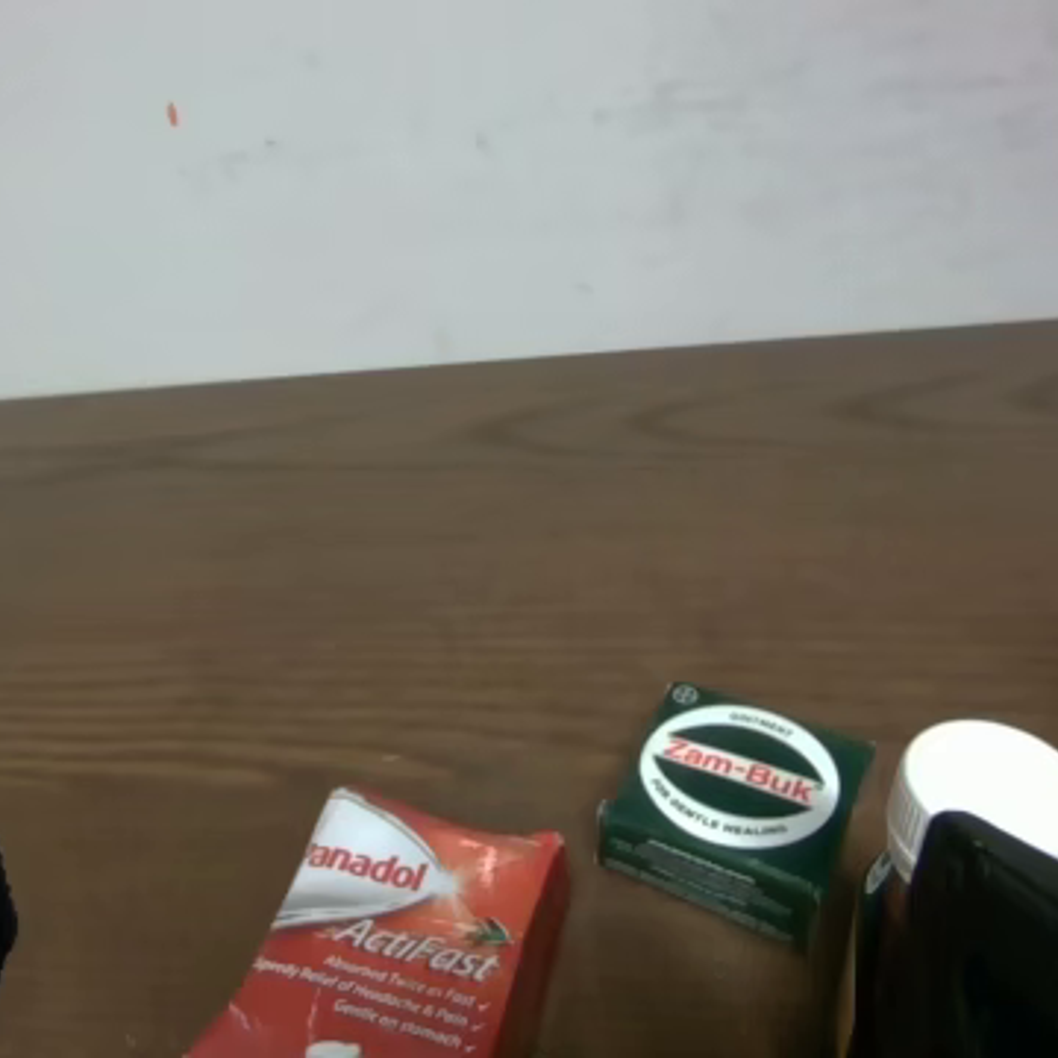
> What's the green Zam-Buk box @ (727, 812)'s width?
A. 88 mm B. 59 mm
B
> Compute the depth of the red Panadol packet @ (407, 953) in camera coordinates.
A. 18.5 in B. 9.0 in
B
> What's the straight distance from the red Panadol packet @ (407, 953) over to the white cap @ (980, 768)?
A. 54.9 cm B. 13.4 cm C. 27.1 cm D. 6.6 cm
B
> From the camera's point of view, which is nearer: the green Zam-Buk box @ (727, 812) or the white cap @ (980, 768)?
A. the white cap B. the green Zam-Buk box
A
